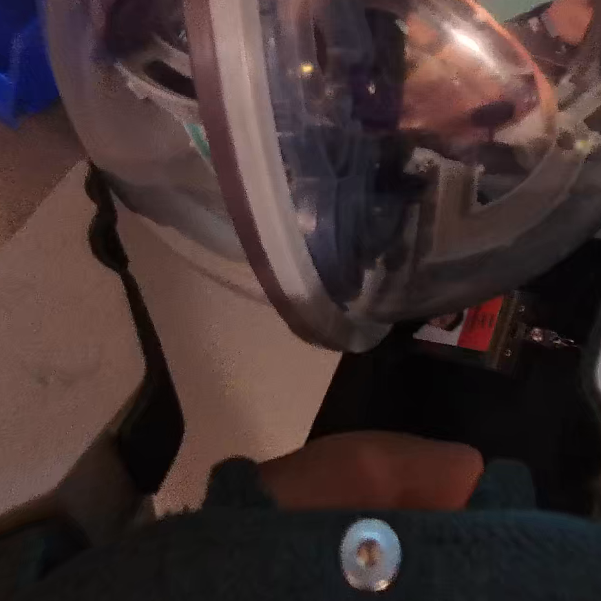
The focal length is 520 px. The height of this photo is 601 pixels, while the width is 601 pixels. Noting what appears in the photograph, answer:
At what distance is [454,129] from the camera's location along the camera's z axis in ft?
0.271

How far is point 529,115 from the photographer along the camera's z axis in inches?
3.26

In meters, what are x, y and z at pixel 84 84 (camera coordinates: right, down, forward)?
(-0.040, -0.042, 0.098)

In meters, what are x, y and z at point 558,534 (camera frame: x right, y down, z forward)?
(0.026, 0.022, 0.054)

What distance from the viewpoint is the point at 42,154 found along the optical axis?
31.0 centimetres

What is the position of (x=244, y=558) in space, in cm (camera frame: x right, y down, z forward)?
(-0.4, 2.3, 5.7)

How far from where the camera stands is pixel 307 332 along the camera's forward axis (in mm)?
99

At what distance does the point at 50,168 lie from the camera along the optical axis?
0.311 meters

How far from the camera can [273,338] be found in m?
0.338

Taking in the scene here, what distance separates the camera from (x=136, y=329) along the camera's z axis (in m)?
0.084

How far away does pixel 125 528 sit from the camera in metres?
0.079

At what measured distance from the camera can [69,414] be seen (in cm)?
7.5
